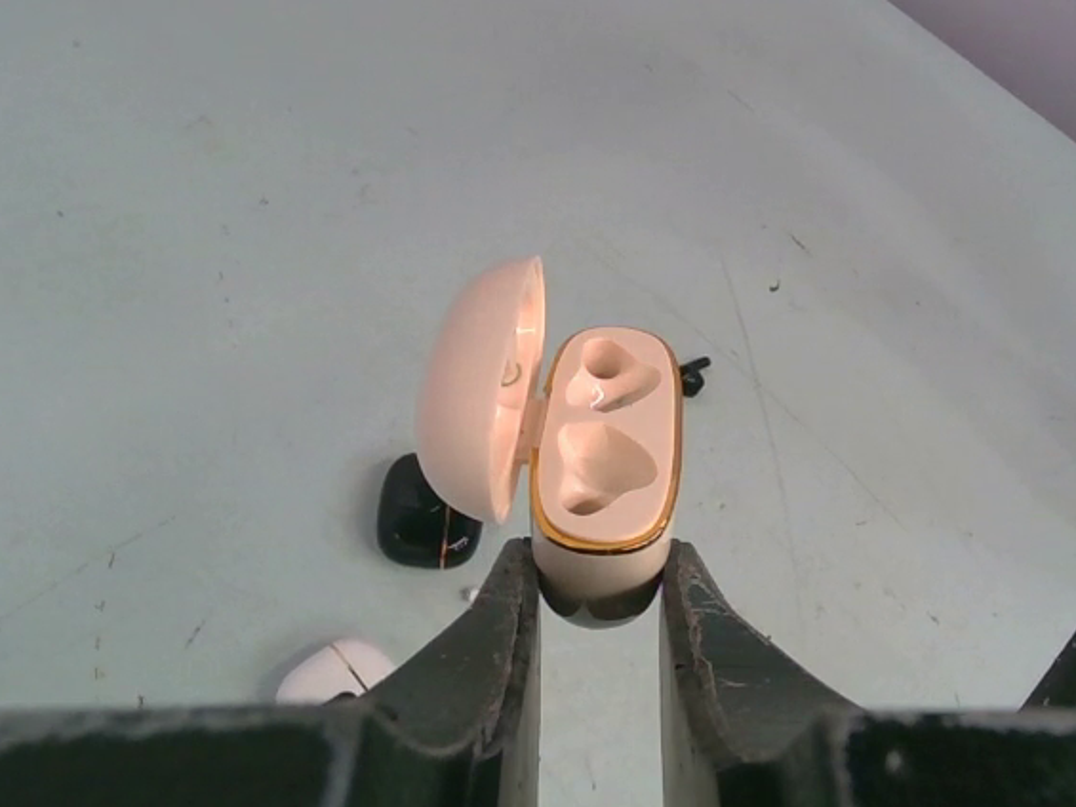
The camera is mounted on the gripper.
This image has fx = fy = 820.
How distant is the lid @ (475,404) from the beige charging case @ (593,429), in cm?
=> around 2.2 cm
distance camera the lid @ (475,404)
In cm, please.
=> around 11.3 cm
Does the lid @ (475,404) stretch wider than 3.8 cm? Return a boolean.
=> false
